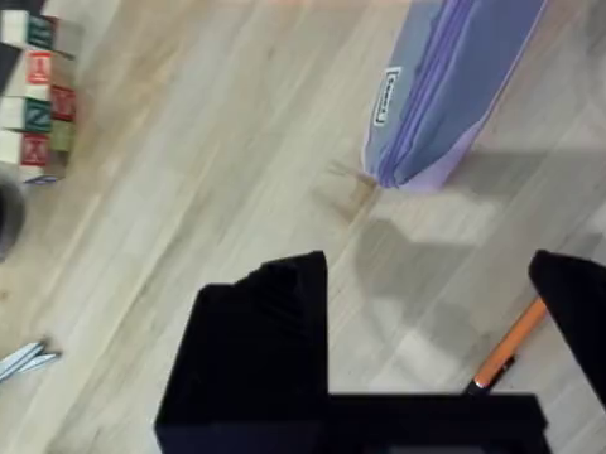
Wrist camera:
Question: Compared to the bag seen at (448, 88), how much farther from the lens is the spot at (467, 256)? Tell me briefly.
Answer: Just about 8.4 cm.

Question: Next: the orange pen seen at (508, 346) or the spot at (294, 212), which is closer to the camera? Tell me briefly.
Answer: Looks like the orange pen seen at (508, 346).

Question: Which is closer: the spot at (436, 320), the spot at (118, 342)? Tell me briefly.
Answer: That would be the spot at (436, 320).

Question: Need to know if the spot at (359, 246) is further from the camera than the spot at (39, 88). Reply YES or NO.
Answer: NO

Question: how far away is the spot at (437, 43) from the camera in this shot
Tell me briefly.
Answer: I'd estimate 25.8 cm.

